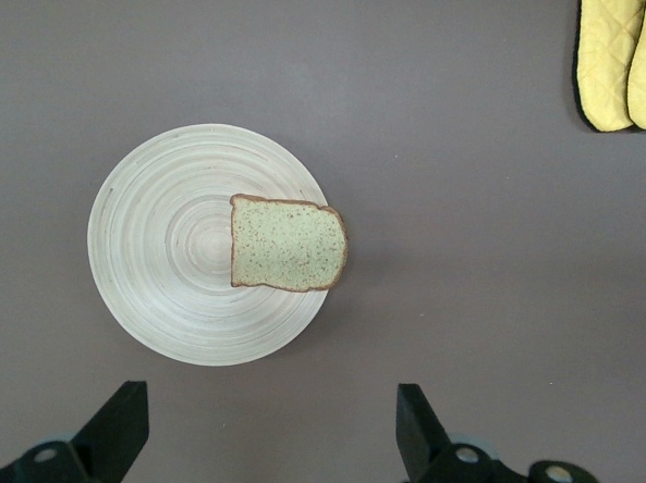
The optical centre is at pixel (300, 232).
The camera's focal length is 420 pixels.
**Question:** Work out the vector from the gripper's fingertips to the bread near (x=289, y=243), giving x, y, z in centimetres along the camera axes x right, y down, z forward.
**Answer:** (-0.3, -4.9, 34.0)

